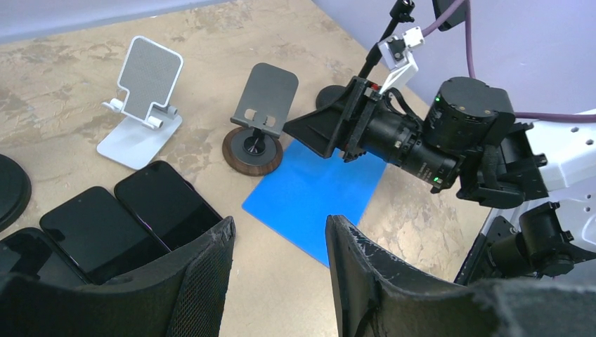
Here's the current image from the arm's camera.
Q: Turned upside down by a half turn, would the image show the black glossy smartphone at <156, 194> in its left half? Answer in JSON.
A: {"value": "no"}
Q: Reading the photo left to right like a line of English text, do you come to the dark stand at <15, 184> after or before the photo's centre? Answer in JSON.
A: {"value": "before"}
